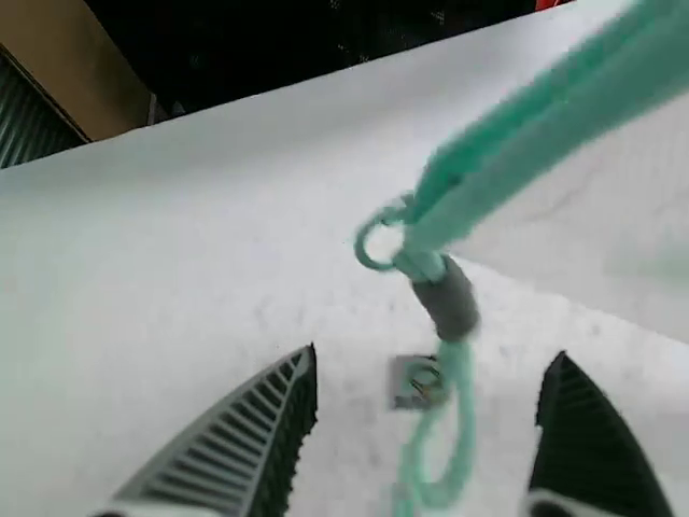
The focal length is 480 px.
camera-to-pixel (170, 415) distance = 10.7 inches
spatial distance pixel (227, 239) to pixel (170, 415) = 5.0 inches
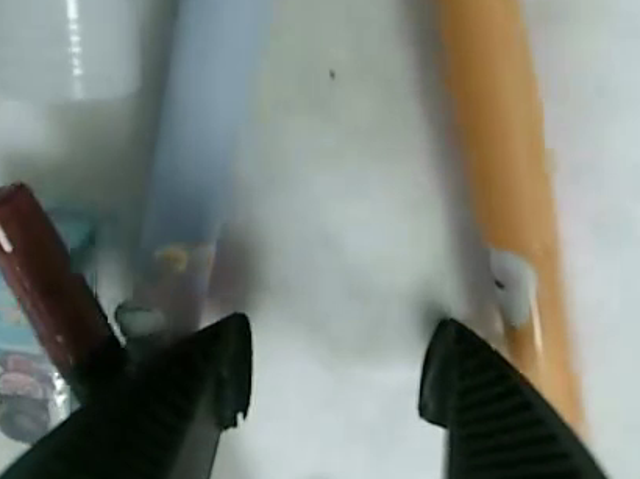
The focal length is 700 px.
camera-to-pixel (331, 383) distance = 6.0 inches
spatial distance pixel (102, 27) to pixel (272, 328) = 2.7 inches
